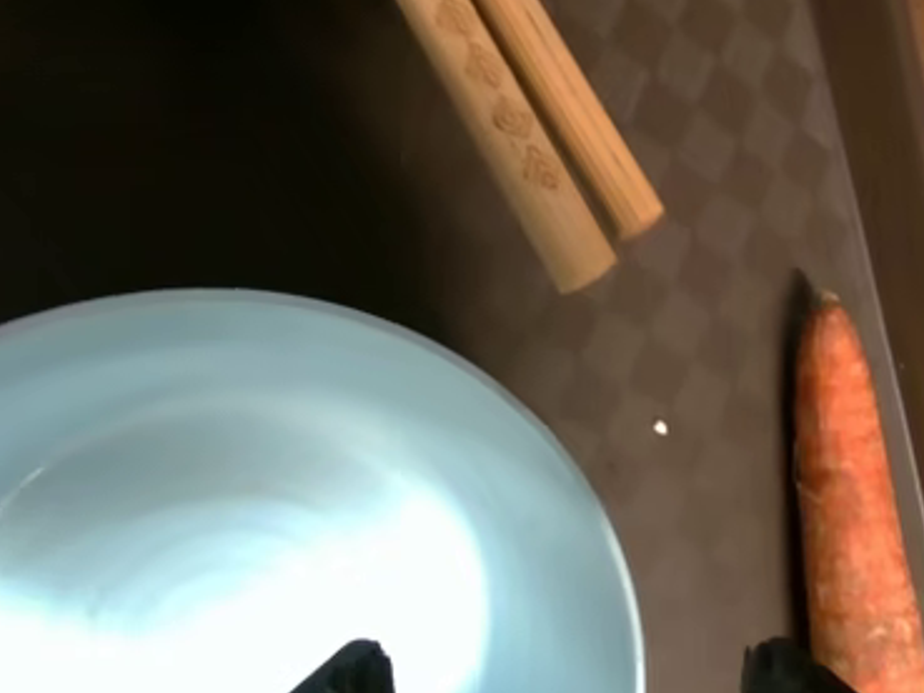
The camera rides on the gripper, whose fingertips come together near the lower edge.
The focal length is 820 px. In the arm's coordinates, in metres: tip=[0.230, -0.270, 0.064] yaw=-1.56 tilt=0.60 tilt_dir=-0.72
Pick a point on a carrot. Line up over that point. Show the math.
Carrot: pixel (865, 621)
Spot straight below the gripper: (422, 572)
Gap right in the picture ≈ 0.096 m
Gap up in the picture ≈ -0.018 m
Picture right, in the arm's axes = (cos(yaw), sin(yaw)) = (cos(-1.56), sin(-1.56)) = (0.011, -1.000)
Picture up, in the arm's axes = (-sin(yaw), cos(yaw)) = (1.000, 0.011)
Move = gap right * picture right + gap up * picture up = 0.096 * (0.011, -1.000) + (-0.018) * (1.000, 0.011) = (-0.017, -0.096) m
Goal = tip + move = (0.230, -0.270) + (-0.017, -0.096) = (0.213, -0.366) m
Length of the move = sqrt((-0.017)^2 + (-0.096)^2) = 0.097 m
Already lined up (within 0.02 m)? 0.097 >= 0.02, so no
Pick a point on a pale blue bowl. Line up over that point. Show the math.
Pale blue bowl: pixel (186, 484)
Spot straight below the gripper: (422, 572)
Gap right in the picture ≈ -0.040 m
Gap up in the picture ≈ 0.017 m
Picture right, in the arm's axes = (cos(yaw), sin(yaw)) = (cos(-1.56), sin(-1.56)) = (0.011, -1.000)
Picture up, in the arm's axes = (-sin(yaw), cos(yaw)) = (1.000, 0.011)
Move = gap right * picture right + gap up * picture up = -0.040 * (0.011, -1.000) + 0.017 * (1.000, 0.011) = (0.017, 0.040) m
Goal = tip + move = (0.230, -0.270) + (0.017, 0.040) = (0.247, -0.230) m
Length of the move = sqrt(0.017^2 + 0.040^2) = 0.043 m
Already lined up (within 0.02 m)? 0.043 >= 0.02, so no
